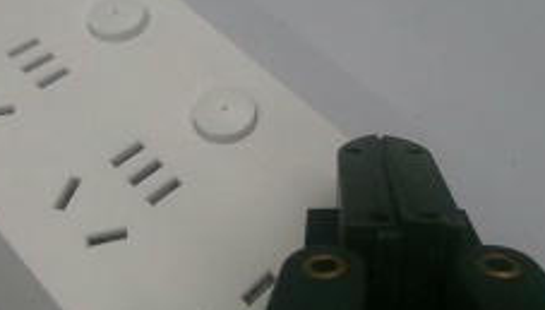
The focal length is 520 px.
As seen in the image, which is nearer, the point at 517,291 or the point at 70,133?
the point at 517,291

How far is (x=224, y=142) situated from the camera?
0.118 meters

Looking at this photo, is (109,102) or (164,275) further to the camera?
(109,102)

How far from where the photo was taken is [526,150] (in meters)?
0.157

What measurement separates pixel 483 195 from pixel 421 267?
0.087 metres

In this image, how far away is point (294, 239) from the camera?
106mm

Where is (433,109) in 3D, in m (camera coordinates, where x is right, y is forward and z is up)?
(0.052, 0.165, 0.015)

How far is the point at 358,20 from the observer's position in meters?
0.185

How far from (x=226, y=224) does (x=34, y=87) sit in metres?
0.057

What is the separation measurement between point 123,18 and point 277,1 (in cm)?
6.9

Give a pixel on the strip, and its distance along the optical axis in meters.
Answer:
[39,114], 0.121 meters

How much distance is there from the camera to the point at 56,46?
13.2cm

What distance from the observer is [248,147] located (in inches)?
4.62

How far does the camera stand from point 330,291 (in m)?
0.064

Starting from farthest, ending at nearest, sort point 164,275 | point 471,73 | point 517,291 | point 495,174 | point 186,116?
point 471,73, point 495,174, point 186,116, point 164,275, point 517,291

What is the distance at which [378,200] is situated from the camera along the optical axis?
3.01 inches

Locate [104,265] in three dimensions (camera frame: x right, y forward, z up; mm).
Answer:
(-32, 103, -21)

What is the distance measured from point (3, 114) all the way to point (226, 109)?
5.0 cm
